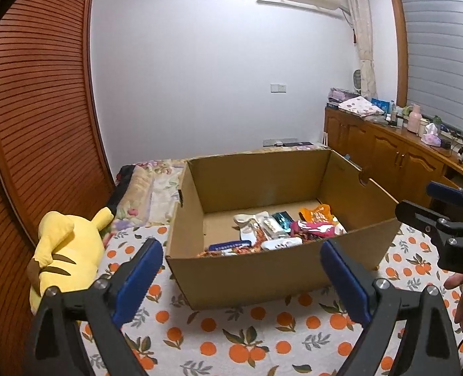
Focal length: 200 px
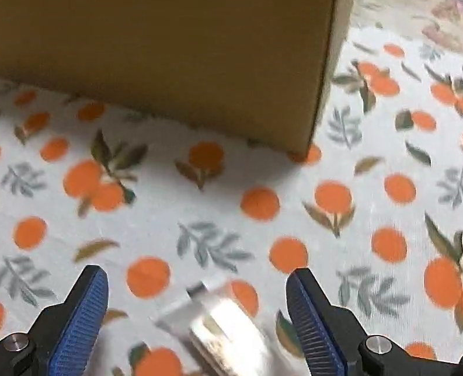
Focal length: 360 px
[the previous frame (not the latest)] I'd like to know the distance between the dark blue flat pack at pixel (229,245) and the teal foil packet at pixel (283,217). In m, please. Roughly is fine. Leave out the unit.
0.13
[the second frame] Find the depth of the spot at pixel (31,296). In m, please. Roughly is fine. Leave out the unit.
0.15
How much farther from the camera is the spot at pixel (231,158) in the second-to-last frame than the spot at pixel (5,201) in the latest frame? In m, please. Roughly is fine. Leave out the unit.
0.20
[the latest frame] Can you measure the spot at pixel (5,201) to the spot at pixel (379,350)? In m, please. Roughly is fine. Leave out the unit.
0.20
